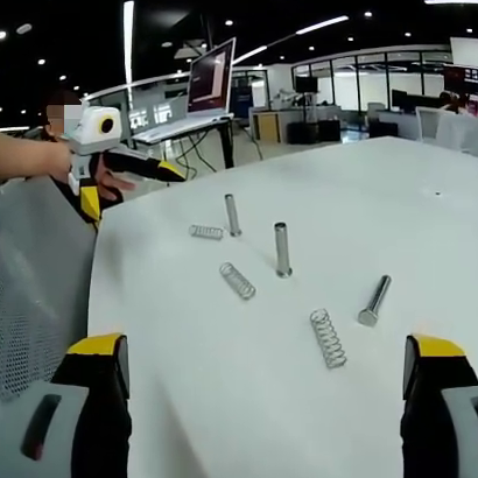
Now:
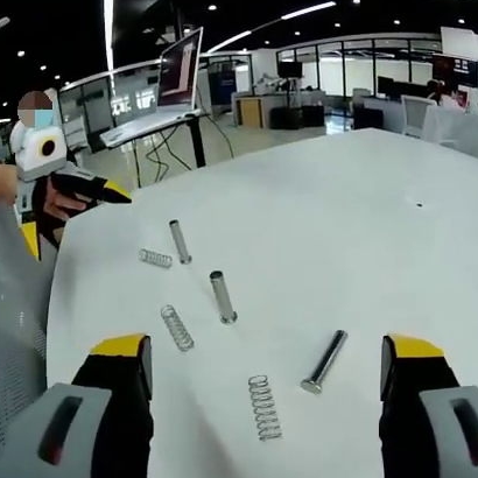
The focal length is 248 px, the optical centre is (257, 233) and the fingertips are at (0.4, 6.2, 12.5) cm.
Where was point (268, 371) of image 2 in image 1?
[326, 307]
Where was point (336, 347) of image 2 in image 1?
[383, 286]
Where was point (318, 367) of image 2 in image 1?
[373, 300]
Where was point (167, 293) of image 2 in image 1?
[221, 258]
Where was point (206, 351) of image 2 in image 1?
[267, 299]
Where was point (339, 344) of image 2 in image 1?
[386, 285]
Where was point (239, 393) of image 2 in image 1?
[301, 331]
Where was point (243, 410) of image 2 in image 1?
[307, 344]
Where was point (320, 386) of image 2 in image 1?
[376, 315]
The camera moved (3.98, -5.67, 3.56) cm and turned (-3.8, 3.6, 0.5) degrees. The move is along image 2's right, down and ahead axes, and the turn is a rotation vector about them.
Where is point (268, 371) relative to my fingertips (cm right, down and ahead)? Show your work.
Match in image 1: (326, 307)
Lens distortion: too large to triangulate
Depth ≈ 17.6 cm
Right of the camera ≈ 0.9 cm
Down from the camera ≈ 11.1 cm
Offset = (right, down, depth) - fingertips = (0.9, 11.1, 17.6) - (0.4, 6.2, 12.5) = (0.5, 4.9, 5.1) cm
Between the fingers? no
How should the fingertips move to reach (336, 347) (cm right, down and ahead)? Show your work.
Match in image 1: (383, 286)
Lens distortion: too large to triangulate
Depth ≈ 17.9 cm
Right of the camera ≈ 6.4 cm
Down from the camera ≈ 9.3 cm
Offset = (right, down, depth) - fingertips = (6.4, 9.3, 17.9) - (0.4, 6.2, 12.5) = (6.0, 3.1, 5.4) cm
Between the fingers? no
